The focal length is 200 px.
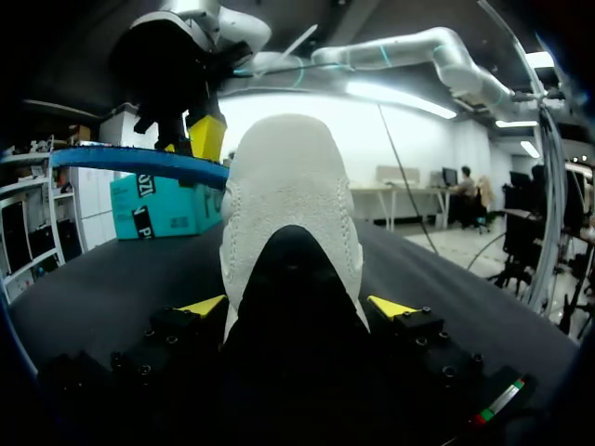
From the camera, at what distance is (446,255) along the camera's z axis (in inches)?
76.22

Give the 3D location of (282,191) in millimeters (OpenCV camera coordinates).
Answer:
(-7, -16, 89)

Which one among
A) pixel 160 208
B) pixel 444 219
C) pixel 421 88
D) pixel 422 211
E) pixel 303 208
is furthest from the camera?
pixel 422 211

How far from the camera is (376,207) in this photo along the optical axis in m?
3.287

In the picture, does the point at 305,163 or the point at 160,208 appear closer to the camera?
the point at 305,163

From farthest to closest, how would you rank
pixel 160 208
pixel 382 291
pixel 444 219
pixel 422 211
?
1. pixel 422 211
2. pixel 444 219
3. pixel 160 208
4. pixel 382 291

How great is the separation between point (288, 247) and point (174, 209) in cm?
38.2

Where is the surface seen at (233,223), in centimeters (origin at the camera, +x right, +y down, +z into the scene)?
(-3.0, -0.2, 8.8)

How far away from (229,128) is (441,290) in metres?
3.369

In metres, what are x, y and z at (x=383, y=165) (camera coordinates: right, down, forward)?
(1.519, -1.106, 3.150)

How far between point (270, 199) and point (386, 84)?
360.3 cm

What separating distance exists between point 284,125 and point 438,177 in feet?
14.672

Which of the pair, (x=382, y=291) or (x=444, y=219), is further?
(x=444, y=219)

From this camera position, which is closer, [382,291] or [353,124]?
[382,291]

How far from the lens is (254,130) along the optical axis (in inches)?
3.63

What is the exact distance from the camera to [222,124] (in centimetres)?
13.0

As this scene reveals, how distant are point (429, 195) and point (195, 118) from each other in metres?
4.217

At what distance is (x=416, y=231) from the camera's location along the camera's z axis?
9.650 ft

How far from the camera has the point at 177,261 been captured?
237 mm

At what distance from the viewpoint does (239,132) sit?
280.8cm

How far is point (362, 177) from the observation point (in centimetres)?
316.1

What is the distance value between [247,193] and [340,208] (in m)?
0.044

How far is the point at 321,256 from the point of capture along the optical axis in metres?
0.080
